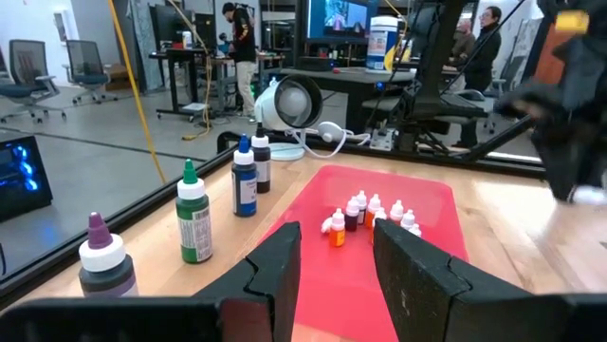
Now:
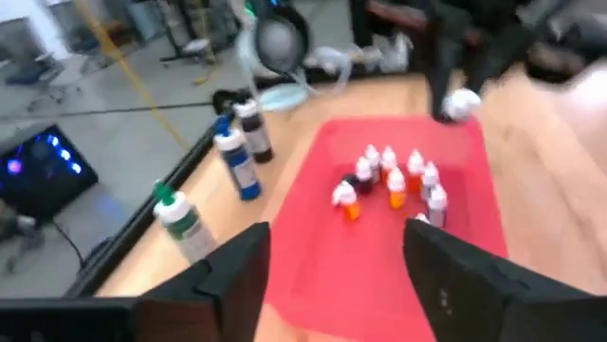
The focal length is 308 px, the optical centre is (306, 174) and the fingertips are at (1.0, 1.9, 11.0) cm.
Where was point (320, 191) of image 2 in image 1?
[311, 220]
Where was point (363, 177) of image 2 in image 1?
[352, 212]
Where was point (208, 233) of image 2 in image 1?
[211, 224]
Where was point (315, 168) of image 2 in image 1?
[309, 201]
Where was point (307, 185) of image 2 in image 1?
[300, 213]
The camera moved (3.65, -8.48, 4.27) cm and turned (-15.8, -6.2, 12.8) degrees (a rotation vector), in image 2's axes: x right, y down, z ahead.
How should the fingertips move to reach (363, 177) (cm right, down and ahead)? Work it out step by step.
Same point in image 1: (352, 212)
Lens distortion: small
Without the rotation = (352, 212) rotated by (15.8, 6.2, -12.8) degrees = (385, 112)
Disparity in y = 112 − 177 = -65 px
Pixels from centre = 112 − 174 = -62 px
Depth = (focal length × move down − pixels from centre × move ahead) ÷ disparity = (308 × (-8.48) − (-62) × 4.27) ÷ (-65) = (-2611.84 − (-264.74)) ÷ (-65) = -2347.1 ÷ (-65) = 36.1 cm
Right of the camera = (x − centre x) × depth ÷ focal length = (363 − 306) × 36.1 ÷ 308 = 6.7 cm
Down from the camera = (y − centre y) × depth ÷ focal length = (177 − 174) × 36.1 ÷ 308 = 0.4 cm
From the fingertips = (right, down, depth) − fingertips = (6.7, 0.4, 36.1) − (1.0, 1.9, 11.0) = (5.7, -1.5, 25.1) cm
Is that point where the fingertips would close? no
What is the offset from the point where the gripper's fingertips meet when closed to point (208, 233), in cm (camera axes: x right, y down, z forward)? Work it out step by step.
Same point in image 1: (211, 224)
Lens distortion: small
Without the rotation = (211, 224) rotated by (15.8, 6.2, -12.8) degrees = (251, 154)
Disparity in y = 154 − 233 = -79 px
Pixels from centre = 154 − 174 = -20 px
Depth = (focal length × move down − pixels from centre × move ahead) ÷ disparity = (308 × (-8.48) − (-20) × 4.27) ÷ (-79) = (-2611.84 − (-85.4)) ÷ (-79) = -2526.44 ÷ (-79) = 32.0 cm
Right of the camera = (x − centre x) × depth ÷ focal length = (208 − 306) × 32.0 ÷ 308 = -10.2 cm
Down from the camera = (y − centre y) × depth ÷ focal length = (233 − 174) × 32.0 ÷ 308 = 6.1 cm
From the fingertips = (right, down, depth) − fingertips = (-10.2, 6.1, 32.0) − (1.0, 1.9, 11.0) = (-11.2, 4.2, 21.0) cm
Is that point where the fingertips would close? no
